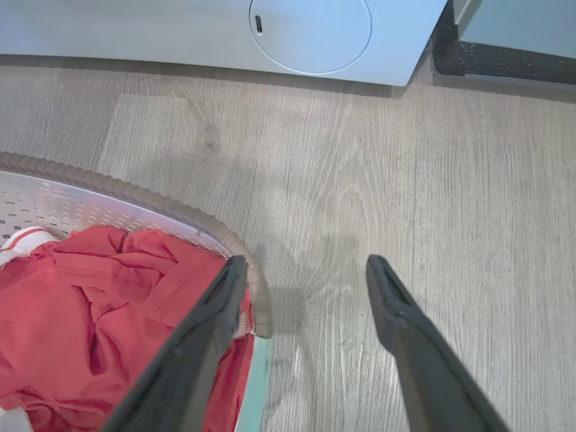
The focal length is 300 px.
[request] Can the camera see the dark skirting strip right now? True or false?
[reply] true
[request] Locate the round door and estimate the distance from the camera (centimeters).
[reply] column 309, row 27, 25.8 cm
